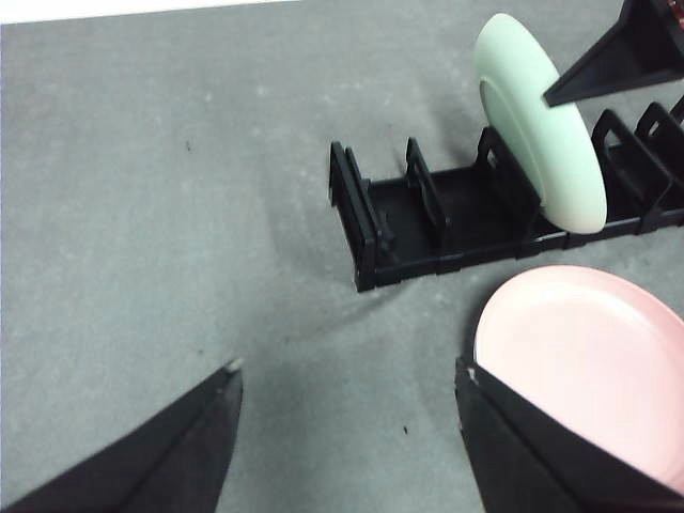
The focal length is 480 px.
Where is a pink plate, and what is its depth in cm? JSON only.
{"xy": [588, 342], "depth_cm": 43.2}
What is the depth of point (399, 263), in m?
0.443
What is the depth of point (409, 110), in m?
0.598
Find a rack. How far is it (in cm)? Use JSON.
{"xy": [428, 229], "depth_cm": 48.0}
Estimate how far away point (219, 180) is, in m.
0.519
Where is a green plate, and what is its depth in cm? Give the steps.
Position in the image: (540, 128)
Opposite edges: (484, 26), (595, 232)
Apparent span = √((595 − 484)² + (232 − 26)²) = 234 px
True span ≈ 18.5 cm
Distance = focal length × true span ÷ apparent span = 480 × 18.5 ÷ 234 = 37.9 cm
